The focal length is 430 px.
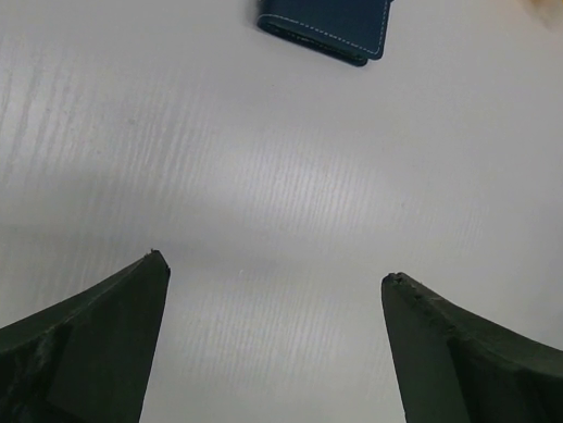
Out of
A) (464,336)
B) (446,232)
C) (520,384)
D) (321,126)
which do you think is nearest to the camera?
(520,384)

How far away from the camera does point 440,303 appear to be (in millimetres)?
106

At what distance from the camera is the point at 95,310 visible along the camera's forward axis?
0.103m

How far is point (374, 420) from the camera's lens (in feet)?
0.969

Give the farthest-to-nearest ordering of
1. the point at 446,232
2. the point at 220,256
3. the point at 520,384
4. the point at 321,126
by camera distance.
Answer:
1. the point at 446,232
2. the point at 321,126
3. the point at 220,256
4. the point at 520,384

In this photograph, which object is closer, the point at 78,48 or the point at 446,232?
the point at 78,48

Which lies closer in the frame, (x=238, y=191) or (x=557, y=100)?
(x=238, y=191)

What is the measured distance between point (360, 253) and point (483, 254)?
11.9cm

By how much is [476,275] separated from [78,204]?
0.284m

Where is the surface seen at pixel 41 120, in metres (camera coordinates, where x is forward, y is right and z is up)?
(0.195, -0.108, 0.041)

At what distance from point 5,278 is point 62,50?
10.7 centimetres

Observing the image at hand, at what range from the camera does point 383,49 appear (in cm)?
25.1

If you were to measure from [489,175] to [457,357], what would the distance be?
0.279m

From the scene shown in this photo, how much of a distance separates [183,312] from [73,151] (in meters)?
0.098

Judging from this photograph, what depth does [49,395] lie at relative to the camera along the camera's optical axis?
0.260ft

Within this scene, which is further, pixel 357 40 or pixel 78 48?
pixel 357 40

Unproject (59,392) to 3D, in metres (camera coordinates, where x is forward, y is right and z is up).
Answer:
(0.083, -0.044, -0.036)

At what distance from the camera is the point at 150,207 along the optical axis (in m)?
0.218

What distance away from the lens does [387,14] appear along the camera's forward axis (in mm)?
249

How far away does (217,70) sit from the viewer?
22.8cm

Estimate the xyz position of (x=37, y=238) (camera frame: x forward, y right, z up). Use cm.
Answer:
(19.8, -11.3, -1.3)

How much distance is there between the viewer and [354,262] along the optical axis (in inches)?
10.88

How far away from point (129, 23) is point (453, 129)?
22.1 cm
